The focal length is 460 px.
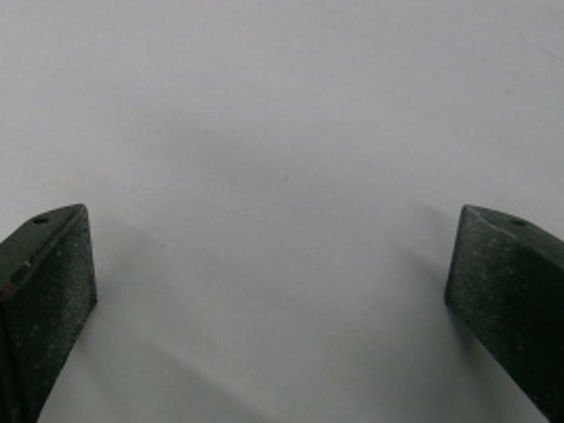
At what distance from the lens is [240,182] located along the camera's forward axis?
142 millimetres

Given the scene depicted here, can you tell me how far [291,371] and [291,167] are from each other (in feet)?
0.20

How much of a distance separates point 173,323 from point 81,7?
0.394ft

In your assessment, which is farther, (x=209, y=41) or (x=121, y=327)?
(x=209, y=41)

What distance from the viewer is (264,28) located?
0.540 feet

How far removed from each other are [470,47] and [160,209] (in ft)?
0.40

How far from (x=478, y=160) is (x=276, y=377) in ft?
0.30

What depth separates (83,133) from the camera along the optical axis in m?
0.14

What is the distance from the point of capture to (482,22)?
0.17 m

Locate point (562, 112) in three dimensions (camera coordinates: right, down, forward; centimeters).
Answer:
(9.2, -3.3, 16.2)

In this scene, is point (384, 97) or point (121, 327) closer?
point (121, 327)

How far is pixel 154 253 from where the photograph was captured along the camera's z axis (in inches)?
5.16

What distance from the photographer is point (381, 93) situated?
159 mm

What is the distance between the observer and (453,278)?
0.11 meters

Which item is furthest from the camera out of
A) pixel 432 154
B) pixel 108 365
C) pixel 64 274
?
pixel 432 154

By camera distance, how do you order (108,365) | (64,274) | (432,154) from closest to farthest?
1. (64,274)
2. (108,365)
3. (432,154)

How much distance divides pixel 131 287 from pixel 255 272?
0.04 metres

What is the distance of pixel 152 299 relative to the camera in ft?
0.41

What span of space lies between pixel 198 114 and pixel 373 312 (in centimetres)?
8.2

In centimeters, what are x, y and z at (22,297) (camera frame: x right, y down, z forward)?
(-4.1, 1.4, 6.8)

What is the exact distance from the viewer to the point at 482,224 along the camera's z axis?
3.79 inches

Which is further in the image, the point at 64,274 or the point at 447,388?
the point at 447,388

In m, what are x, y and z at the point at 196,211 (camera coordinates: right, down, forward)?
(-0.026, 0.000, 0.137)
